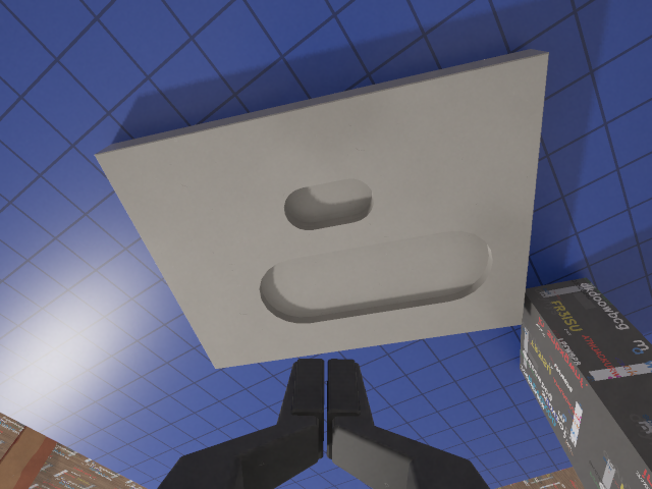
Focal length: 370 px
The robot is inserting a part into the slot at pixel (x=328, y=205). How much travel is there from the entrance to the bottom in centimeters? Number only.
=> 1
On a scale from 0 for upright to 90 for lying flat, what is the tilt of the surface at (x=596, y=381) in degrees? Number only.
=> 0
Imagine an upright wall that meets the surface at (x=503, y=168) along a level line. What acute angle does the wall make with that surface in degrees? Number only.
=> 90
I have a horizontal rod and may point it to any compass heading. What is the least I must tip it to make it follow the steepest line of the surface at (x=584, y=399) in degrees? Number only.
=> 90
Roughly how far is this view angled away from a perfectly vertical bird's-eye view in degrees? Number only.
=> 32
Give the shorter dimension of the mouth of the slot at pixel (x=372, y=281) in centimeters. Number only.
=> 5
